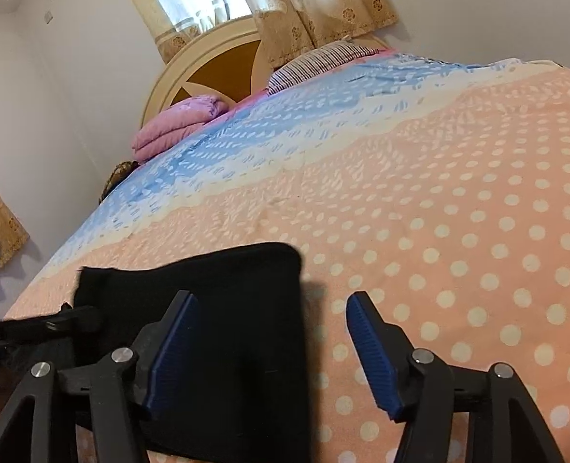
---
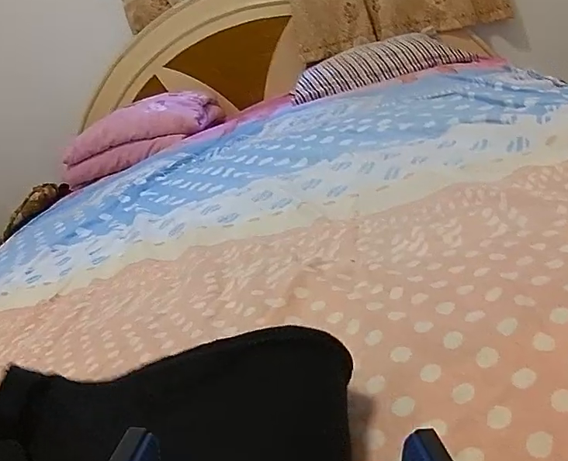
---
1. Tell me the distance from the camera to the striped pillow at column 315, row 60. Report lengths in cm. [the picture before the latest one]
138 centimetres
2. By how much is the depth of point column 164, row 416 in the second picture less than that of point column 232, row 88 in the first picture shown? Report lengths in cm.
159 centimetres
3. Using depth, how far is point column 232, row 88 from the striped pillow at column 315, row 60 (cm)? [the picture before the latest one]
62 centimetres
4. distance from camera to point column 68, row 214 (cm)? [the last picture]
123 centimetres
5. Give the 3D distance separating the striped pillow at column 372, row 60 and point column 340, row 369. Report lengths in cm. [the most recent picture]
153 centimetres
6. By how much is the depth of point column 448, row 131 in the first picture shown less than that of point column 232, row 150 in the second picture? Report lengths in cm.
82 centimetres
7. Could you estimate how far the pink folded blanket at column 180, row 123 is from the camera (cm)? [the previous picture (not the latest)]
150 centimetres
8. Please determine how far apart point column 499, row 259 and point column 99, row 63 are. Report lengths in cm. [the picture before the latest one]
254 centimetres
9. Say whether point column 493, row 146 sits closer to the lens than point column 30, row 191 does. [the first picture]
Yep
